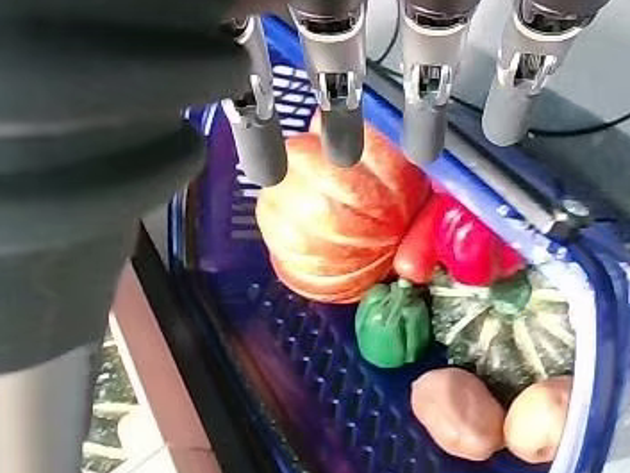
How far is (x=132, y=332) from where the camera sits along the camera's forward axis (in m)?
0.502

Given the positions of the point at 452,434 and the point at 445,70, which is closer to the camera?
the point at 445,70

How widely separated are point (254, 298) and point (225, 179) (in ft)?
0.419

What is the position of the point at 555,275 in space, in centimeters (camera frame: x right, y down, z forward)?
(11.6, 1.9, 26.3)

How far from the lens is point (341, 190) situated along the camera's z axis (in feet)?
1.595

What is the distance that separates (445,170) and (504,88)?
0.505ft

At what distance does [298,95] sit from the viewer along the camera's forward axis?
0.558m

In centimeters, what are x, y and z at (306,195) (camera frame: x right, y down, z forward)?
(-0.7, -3.4, 49.5)

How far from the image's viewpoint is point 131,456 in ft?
1.440

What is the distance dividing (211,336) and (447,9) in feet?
1.517

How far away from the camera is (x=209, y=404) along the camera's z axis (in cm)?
48.4

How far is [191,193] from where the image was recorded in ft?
1.990

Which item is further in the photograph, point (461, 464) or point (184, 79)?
point (461, 464)

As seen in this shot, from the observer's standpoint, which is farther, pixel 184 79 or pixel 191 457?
pixel 191 457

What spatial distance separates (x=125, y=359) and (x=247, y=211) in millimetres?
214

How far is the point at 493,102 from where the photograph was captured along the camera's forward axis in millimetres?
159

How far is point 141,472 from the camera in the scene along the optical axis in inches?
17.17
